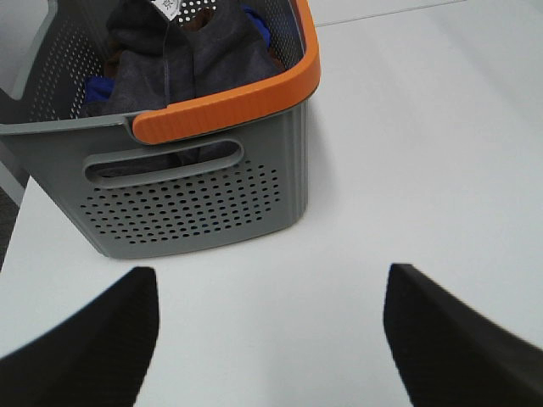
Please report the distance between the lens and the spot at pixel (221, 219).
39.4 cm

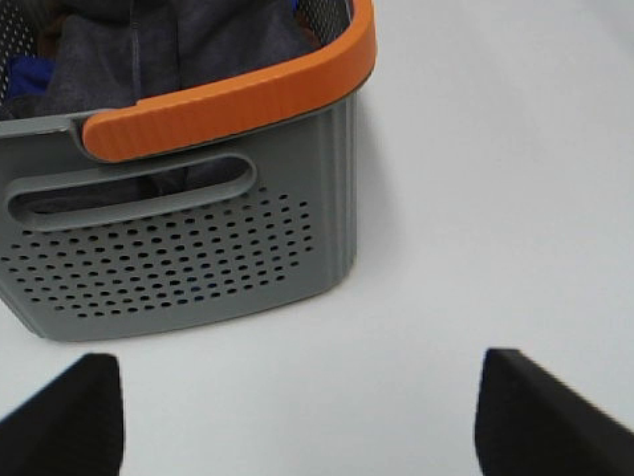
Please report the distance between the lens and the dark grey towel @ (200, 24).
49.8 cm

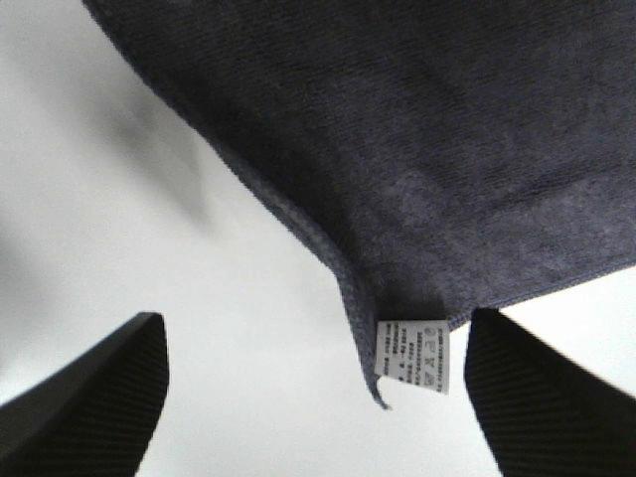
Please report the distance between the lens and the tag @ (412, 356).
17.4 cm

